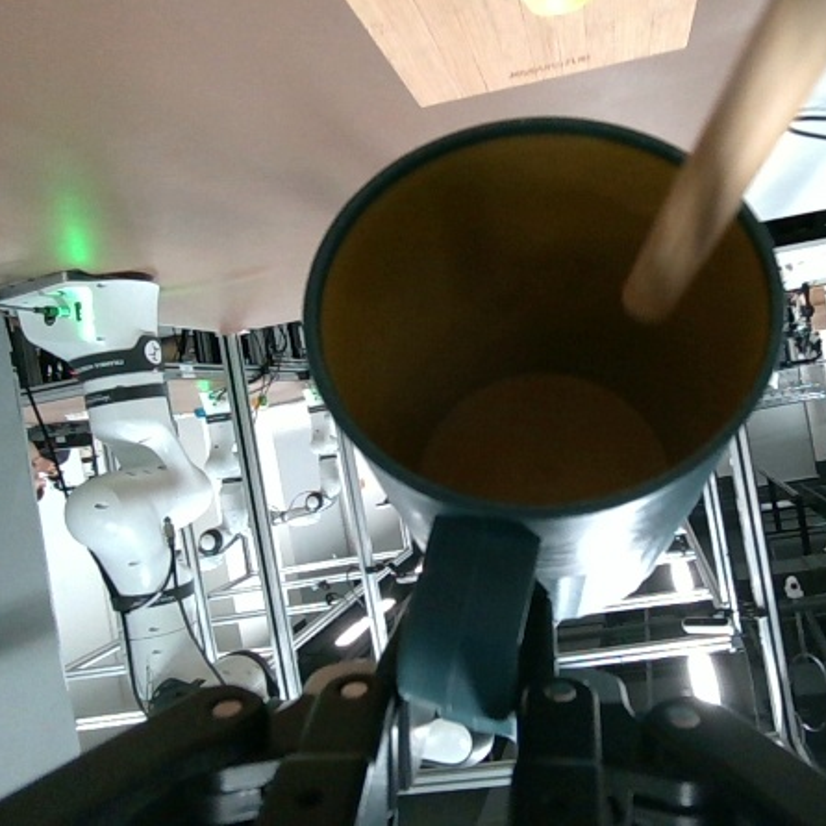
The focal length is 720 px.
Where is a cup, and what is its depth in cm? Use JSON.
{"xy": [545, 354], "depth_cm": 19.9}
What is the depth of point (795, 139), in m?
1.003
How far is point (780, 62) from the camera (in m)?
0.088
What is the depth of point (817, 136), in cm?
96.2
